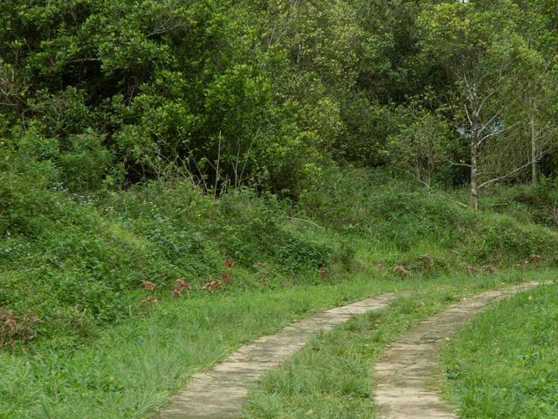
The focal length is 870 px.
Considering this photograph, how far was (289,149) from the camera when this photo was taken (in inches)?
836

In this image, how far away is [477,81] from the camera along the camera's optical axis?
2647cm

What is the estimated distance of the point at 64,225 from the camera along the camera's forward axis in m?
14.0

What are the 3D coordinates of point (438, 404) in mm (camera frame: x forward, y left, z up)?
(7738, -1432, -1751)

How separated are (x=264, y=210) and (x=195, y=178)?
106 inches

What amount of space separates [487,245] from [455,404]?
16214mm

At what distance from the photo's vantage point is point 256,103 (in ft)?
67.5

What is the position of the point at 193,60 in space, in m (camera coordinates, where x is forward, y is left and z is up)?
(20.12, 1.91, 3.38)

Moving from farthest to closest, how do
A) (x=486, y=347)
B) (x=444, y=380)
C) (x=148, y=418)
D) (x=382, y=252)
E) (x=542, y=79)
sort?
(x=542, y=79), (x=382, y=252), (x=486, y=347), (x=444, y=380), (x=148, y=418)

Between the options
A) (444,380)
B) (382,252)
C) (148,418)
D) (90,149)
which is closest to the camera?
(148,418)

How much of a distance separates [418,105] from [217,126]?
1069 centimetres

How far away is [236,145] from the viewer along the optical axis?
20734mm

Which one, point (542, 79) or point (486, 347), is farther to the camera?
point (542, 79)

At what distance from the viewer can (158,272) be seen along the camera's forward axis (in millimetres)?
14381

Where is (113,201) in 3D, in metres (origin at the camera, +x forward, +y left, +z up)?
(16.89, 3.09, 0.16)

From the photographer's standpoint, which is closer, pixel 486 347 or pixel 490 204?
pixel 486 347

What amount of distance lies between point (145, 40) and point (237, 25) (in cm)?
288

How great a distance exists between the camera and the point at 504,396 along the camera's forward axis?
7.57 metres

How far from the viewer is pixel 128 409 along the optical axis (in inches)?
279

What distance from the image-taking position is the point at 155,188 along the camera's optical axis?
59.1ft

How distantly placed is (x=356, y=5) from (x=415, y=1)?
5.25m

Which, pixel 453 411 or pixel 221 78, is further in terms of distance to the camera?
pixel 221 78

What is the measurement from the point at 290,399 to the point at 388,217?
16.6 meters
